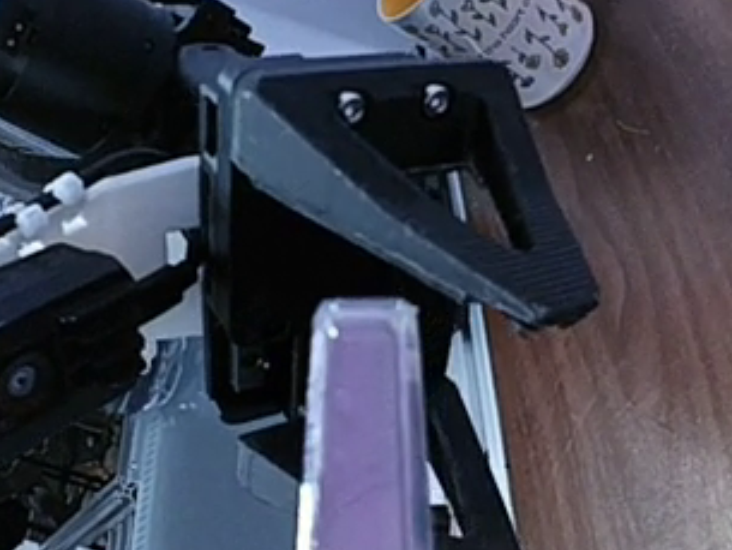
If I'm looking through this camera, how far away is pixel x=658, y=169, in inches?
16 inches.

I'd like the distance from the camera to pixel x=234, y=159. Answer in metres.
0.17 metres.

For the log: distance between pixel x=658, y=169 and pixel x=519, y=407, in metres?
0.15 metres.

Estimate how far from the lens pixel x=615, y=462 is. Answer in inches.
14 inches.

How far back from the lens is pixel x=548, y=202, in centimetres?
15 centimetres.

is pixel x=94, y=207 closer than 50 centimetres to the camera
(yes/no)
Yes.

